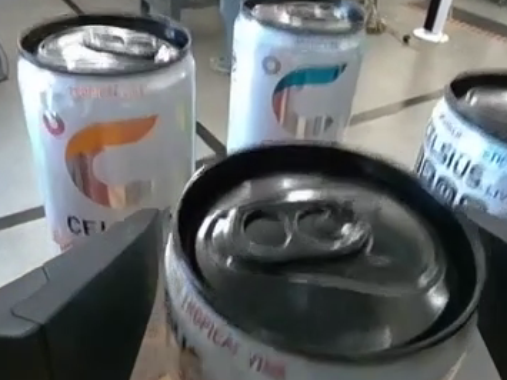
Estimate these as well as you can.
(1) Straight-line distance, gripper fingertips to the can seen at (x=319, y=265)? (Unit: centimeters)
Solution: 2.4
